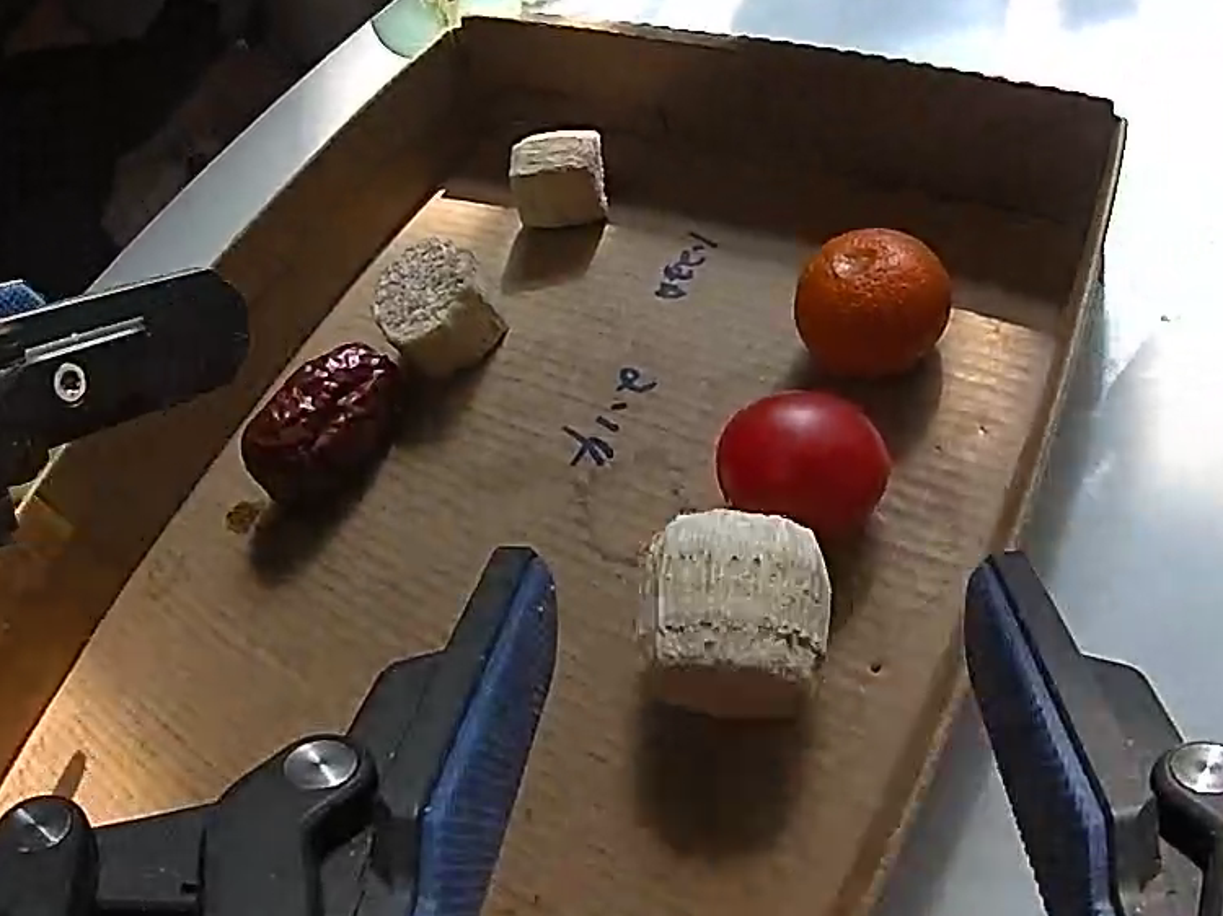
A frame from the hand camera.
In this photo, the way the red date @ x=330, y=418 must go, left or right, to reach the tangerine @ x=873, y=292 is right.
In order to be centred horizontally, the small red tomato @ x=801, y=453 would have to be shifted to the left.
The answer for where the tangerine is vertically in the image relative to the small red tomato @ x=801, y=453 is up.
